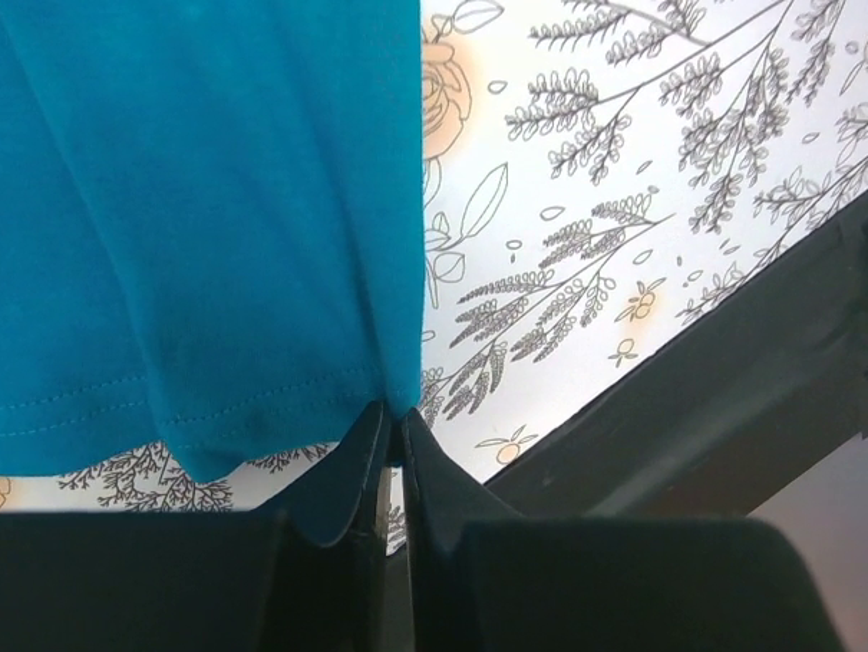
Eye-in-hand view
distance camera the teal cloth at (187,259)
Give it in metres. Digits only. 0.120
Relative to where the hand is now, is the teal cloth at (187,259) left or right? left
